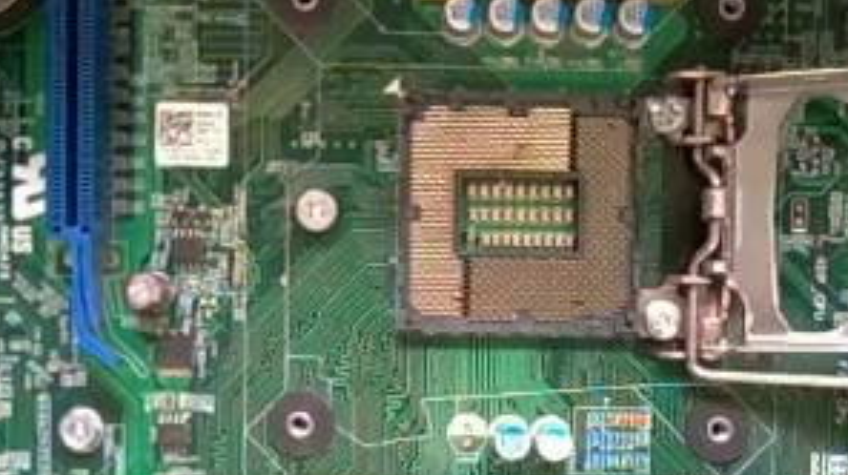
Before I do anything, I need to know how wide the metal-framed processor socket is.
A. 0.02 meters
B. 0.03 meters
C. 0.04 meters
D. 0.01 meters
C
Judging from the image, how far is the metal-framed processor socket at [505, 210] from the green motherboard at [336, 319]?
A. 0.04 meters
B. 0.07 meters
A
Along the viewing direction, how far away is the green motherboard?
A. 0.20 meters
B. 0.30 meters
A
